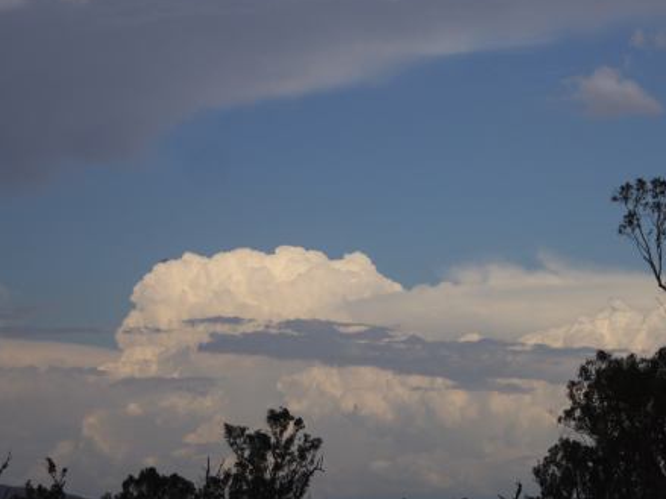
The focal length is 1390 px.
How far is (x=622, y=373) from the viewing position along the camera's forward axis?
44790 mm

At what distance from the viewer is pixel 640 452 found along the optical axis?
149ft

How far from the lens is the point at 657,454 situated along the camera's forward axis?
45.5 meters

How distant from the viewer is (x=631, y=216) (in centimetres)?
4661

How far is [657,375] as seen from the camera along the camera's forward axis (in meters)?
44.9

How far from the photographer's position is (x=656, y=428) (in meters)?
45.0

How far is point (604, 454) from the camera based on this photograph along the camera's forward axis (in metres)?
48.8
